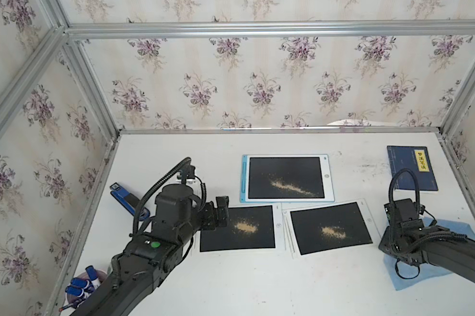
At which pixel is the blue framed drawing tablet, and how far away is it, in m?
(265, 179), 1.098 m
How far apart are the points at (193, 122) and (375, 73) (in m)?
0.638
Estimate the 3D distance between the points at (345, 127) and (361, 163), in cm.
18.5
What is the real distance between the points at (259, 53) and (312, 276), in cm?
66.6
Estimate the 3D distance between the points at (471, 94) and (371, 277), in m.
0.681
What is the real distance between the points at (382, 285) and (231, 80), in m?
0.754
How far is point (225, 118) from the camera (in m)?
1.237
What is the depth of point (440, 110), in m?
1.236
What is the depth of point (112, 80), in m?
1.116
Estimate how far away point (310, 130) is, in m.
1.283
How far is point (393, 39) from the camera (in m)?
1.040
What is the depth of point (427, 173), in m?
1.115
